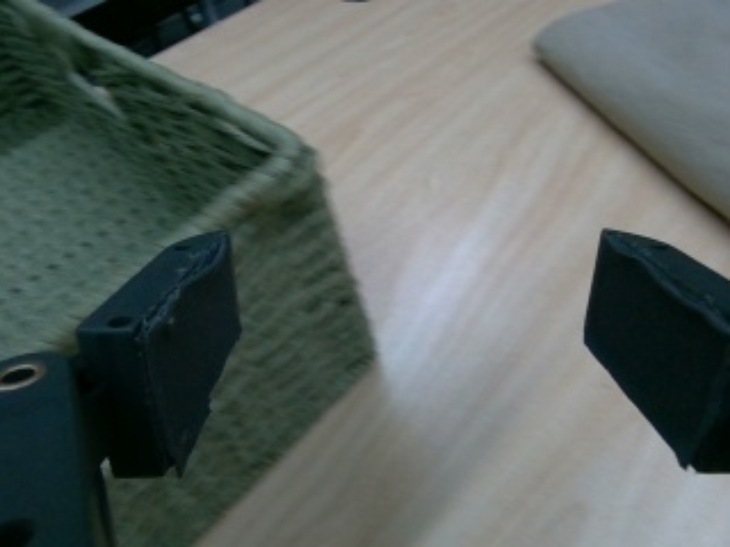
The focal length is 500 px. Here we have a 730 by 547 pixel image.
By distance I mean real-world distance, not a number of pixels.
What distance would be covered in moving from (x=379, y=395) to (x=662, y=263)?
0.485ft

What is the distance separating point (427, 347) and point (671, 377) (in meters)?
0.15

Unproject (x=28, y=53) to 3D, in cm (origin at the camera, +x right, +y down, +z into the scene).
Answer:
(-23.3, -15.3, 34.9)

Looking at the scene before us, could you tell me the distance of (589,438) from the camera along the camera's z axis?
18.8 centimetres

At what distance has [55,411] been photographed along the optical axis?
0.202 ft

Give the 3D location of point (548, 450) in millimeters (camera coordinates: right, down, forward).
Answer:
(71, 68, 188)

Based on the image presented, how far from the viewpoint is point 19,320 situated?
0.27 metres

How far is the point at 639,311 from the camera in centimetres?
8.5

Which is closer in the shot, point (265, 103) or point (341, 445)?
point (341, 445)

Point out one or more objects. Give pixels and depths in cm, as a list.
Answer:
- basket (33, 203): 33.6 cm

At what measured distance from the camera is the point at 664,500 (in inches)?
6.71

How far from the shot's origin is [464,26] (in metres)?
0.41

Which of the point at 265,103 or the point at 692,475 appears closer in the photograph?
the point at 692,475

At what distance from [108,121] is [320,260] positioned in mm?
233

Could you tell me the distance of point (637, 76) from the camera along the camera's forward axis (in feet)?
0.92

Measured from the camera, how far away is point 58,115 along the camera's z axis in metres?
0.40

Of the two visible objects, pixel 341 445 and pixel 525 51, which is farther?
pixel 525 51

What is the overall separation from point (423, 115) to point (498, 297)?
0.16 metres
